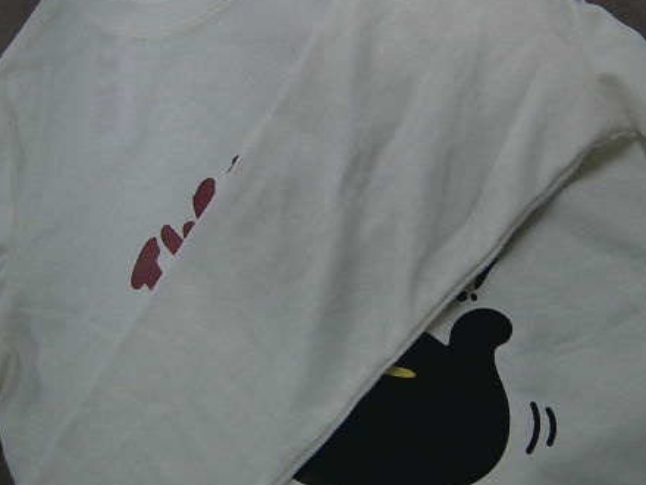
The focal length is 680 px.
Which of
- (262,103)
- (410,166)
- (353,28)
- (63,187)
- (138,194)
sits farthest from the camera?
(63,187)

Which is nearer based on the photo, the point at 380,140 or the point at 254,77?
the point at 380,140

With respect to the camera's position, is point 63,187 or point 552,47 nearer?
point 552,47

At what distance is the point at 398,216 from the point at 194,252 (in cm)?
12.8

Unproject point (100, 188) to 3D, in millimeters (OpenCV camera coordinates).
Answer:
(-141, -34, 437)

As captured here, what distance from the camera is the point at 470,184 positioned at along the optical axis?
31.8 cm

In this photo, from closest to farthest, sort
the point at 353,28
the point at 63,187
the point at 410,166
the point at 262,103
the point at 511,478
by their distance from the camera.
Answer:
1. the point at 511,478
2. the point at 410,166
3. the point at 353,28
4. the point at 262,103
5. the point at 63,187

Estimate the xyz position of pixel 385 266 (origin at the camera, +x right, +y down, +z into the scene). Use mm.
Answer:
(31, 12, 337)

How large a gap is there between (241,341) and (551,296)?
6.56 inches

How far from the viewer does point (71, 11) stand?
1.518 feet

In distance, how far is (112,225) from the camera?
0.43 meters

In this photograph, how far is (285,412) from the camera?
0.36 metres

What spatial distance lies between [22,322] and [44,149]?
11.6 centimetres

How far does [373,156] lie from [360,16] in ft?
0.26

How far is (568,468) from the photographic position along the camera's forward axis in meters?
0.29

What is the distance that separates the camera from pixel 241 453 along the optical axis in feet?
1.22

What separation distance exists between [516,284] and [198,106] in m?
0.21

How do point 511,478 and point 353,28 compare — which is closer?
point 511,478

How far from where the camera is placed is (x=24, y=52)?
48.2 cm

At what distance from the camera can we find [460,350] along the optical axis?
0.32 meters

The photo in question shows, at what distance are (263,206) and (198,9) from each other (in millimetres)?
135

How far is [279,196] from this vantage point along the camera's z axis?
1.215 ft

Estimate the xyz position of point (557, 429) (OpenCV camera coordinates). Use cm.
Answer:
(10.2, 8.1, 29.7)
